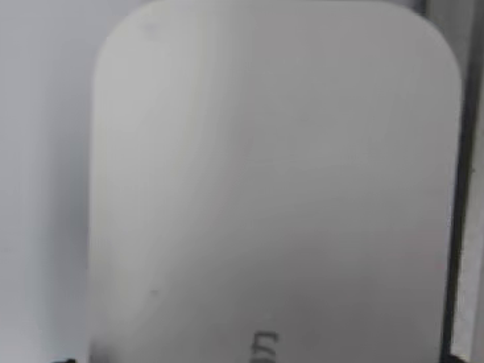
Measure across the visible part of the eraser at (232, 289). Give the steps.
True size ≈ 6.0 cm
Opposite edges: (89, 288), (444, 292)
Size in pixels = √((444 - 89)² + (292 - 288)²) = 355 px
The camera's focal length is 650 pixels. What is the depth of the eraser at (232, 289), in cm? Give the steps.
Depth = focal length × true size / size in pixels = 650 × 6.0 / 355 = 11.0 cm
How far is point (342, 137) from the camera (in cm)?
10.6
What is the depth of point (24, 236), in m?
0.14
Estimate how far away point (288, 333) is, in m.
0.11
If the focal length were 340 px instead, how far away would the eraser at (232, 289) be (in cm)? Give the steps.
Depth = focal length × true size / size in pixels = 340 × 6.0 / 355 = 5.7 cm
